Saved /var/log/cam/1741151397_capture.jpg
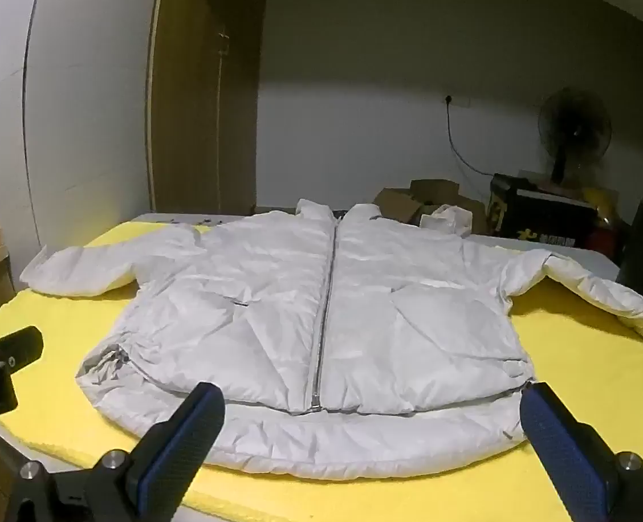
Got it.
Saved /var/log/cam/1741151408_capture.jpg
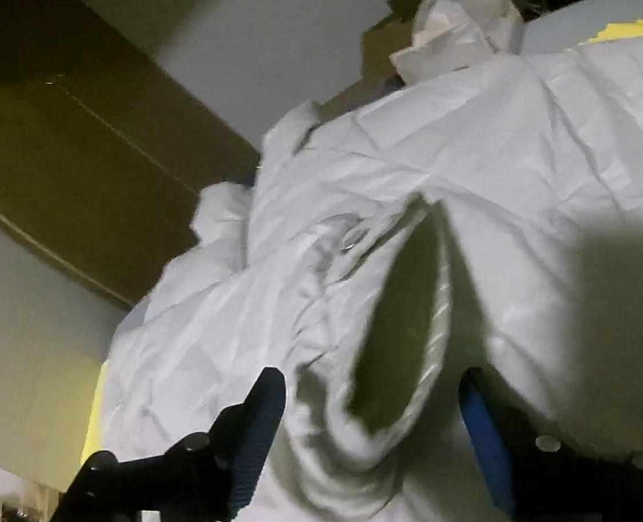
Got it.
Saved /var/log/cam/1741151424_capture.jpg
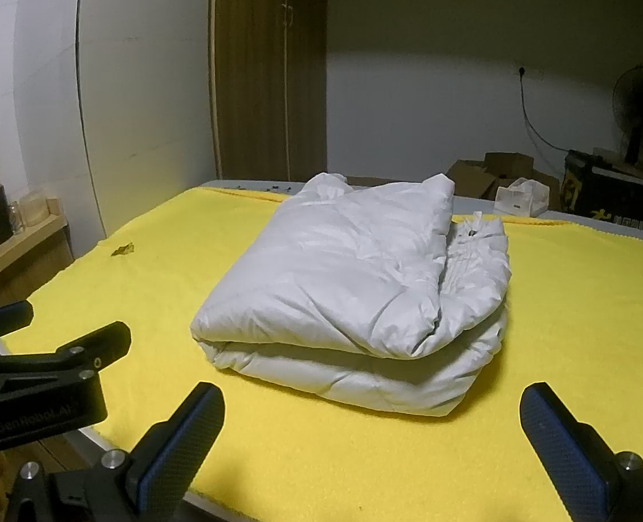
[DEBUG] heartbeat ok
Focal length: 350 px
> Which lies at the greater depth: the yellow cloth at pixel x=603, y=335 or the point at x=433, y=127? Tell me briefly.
Farther: the point at x=433, y=127
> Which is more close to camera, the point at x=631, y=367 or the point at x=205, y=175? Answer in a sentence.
Pretty sure it's the point at x=631, y=367.
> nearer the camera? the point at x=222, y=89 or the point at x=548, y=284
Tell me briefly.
The point at x=548, y=284, it seems.
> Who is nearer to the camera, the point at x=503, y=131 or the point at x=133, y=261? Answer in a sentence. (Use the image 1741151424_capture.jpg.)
I'd say the point at x=133, y=261.
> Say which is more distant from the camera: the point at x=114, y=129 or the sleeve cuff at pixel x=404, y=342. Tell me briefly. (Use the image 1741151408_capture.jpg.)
Looks like the point at x=114, y=129.
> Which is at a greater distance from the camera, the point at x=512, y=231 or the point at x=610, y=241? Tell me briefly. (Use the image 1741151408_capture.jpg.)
Probably the point at x=512, y=231.
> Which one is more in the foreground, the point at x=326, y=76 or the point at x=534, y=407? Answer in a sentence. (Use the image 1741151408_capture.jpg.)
The point at x=534, y=407 is closer to the camera.
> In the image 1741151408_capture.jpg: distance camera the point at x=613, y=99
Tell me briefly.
Looks like 115 millimetres.
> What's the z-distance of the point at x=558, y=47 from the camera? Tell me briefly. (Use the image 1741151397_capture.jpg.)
About 1487 millimetres.
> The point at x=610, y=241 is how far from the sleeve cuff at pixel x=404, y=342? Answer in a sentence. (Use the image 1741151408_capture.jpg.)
That's roughly 87 millimetres.
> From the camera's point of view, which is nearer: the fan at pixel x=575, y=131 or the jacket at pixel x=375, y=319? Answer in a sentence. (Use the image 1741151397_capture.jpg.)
The nearer one is the jacket.
